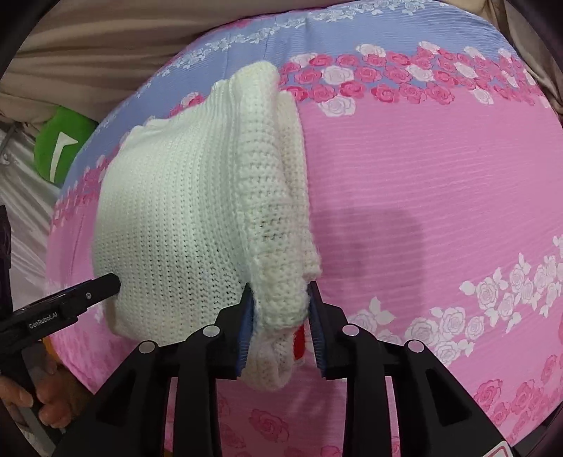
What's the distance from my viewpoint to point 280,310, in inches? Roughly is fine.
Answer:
4 in
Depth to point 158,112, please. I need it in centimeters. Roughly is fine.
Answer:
31 cm
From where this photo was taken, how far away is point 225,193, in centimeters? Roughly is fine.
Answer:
12 cm
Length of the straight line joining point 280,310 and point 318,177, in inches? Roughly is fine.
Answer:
5 in
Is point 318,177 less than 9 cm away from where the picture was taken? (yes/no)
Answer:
No
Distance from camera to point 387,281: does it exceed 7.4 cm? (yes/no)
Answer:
Yes
